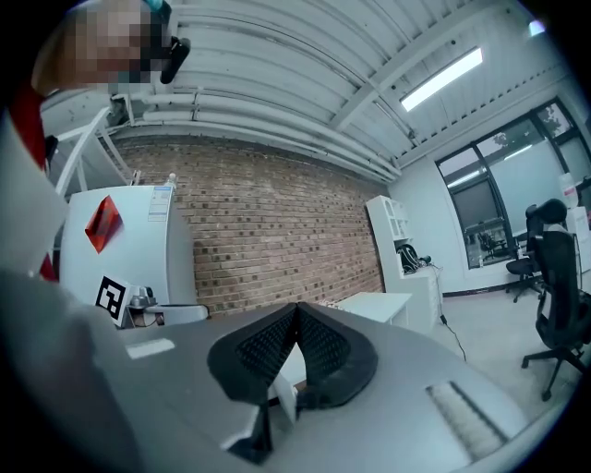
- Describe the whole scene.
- A wide-angle view shows an office-like room with a brick wall, a white ceiling with exposed pipes, and a large dark-framed window. Dark gripper fingers are in the foreground, with white furniture and black office chairs further back. Part of a person with a blurred-out patch is at the upper left.
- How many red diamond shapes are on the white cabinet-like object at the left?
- Just one.
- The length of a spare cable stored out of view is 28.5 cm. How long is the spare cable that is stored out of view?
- The spare cable is 28.5 cm long.
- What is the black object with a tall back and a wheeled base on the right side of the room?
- It is an office chair.
- Find the depth of point 396,172. (in mm)
- It's 2082 millimeters away.
